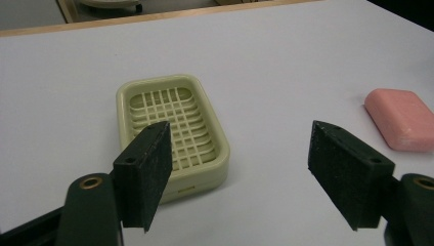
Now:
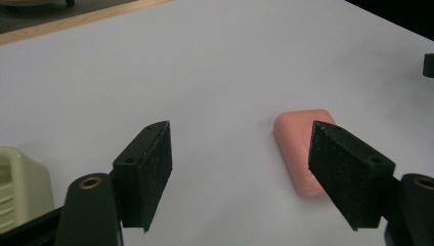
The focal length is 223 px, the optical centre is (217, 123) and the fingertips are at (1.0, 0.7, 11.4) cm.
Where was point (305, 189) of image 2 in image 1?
[400, 138]
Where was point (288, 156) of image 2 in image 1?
[382, 119]
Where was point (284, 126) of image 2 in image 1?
[379, 98]
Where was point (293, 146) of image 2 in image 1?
[389, 111]
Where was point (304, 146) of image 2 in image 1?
[399, 111]
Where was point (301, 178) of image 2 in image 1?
[397, 131]
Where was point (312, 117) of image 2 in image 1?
[403, 95]
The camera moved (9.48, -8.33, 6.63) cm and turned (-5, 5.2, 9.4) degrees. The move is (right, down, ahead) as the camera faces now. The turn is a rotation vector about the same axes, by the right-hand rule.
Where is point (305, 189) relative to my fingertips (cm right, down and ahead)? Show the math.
Same point in image 1: (400, 138)
Lens distortion: small
Corrected for the turn = (400, 138) rotated by (5, -5.2, -9.4) degrees = (367, 92)
Disparity in y = 92 - 189 = -97 px
Pixels from centre = 92 - 123 = -31 px
Depth = (focal length · move down - pixels from centre · move ahead) / disparity = (223 · (-8.33) - (-31) · 6.63) / (-97) = (-1857.59 - (-205.53)) / (-97) = -1652.06 / (-97) = 17.0 cm
Right of the camera = (x - centre x) · depth / focal length = (305 - 217) · 17.0 / 223 = 6.7 cm
Down from the camera = (y - centre y) · depth / focal length = (189 - 123) · 17.0 / 223 = 5.0 cm
From the fingertips = (right, down, depth) - fingertips = (6.7, 5.0, 17.0) - (1.0, 0.7, 11.4) = (5.7, 4.3, 5.6) cm
Between the fingers? no
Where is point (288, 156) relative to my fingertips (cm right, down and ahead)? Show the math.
Same point in image 1: (382, 119)
Lens distortion: small
Corrected for the turn = (382, 119) rotated by (5, -5.2, -9.4) degrees = (350, 76)
Disparity in y = 76 - 156 = -80 px
Pixels from centre = 76 - 123 = -47 px
Depth = (focal length · move down - pixels from centre · move ahead) / disparity = (223 · (-8.33) - (-47) · 6.63) / (-80) = (-1857.59 - (-311.61)) / (-80) = -1545.98 / (-80) = 19.3 cm
Right of the camera = (x - centre x) · depth / focal length = (288 - 217) · 19.3 / 223 = 6.1 cm
Down from the camera = (y - centre y) · depth / focal length = (156 - 123) · 19.3 / 223 = 2.9 cm
From the fingertips = (right, down, depth) - fingertips = (6.1, 2.9, 19.3) - (1.0, 0.7, 11.4) = (5.1, 2.2, 7.9) cm
Between the fingers? no
